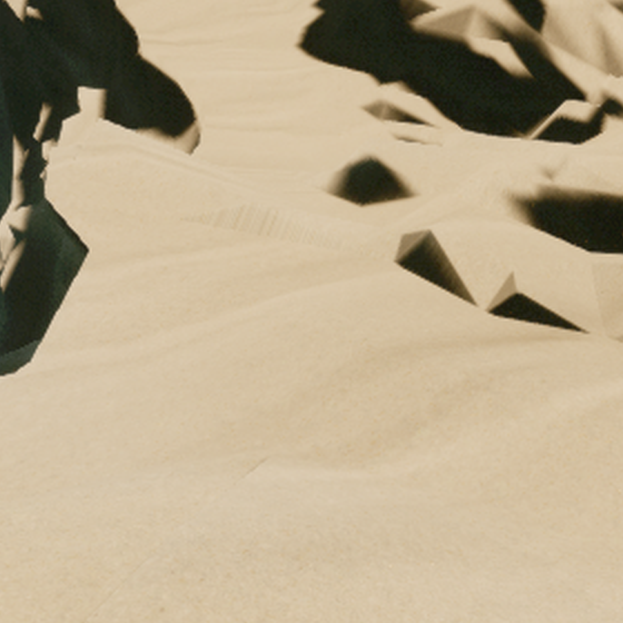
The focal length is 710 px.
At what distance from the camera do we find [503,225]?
4.97 m

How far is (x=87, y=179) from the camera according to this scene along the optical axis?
5176 millimetres

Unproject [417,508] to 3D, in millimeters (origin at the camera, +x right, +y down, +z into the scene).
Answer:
(302, 564, 1952)

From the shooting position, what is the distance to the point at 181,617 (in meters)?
1.22

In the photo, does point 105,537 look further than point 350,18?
No

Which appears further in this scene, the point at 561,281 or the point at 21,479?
the point at 561,281

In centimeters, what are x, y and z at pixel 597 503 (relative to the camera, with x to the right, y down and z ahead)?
(89, 60, 212)

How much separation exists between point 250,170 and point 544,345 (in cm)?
484

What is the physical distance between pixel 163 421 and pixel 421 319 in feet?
4.78

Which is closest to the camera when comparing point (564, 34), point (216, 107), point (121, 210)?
point (121, 210)

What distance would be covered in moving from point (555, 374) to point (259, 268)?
7.03ft

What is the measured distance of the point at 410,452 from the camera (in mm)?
2389

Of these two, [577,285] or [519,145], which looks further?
[519,145]

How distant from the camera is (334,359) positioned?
3043 millimetres

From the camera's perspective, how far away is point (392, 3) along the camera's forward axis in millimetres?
11033

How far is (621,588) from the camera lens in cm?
170

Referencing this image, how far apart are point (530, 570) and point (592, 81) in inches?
322

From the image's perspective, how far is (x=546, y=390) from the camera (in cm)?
273

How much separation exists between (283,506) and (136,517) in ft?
1.21

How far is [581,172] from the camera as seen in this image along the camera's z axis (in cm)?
539

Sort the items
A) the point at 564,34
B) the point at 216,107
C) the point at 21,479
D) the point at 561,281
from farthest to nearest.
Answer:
the point at 216,107, the point at 564,34, the point at 561,281, the point at 21,479

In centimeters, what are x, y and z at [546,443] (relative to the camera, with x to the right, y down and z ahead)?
(82, 47, 241)

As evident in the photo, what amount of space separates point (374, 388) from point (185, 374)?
88cm
